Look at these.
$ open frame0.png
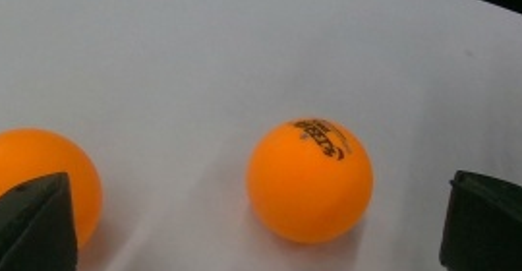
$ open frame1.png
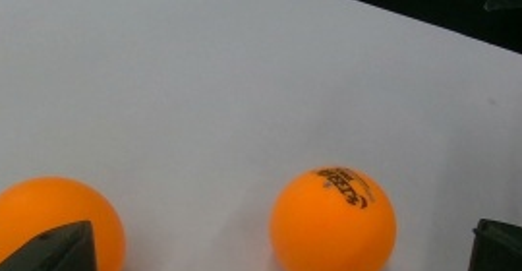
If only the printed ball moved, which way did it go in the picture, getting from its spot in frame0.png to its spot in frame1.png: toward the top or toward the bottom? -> toward the bottom
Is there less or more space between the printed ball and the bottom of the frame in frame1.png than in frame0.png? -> less
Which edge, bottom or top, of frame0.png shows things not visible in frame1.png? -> bottom
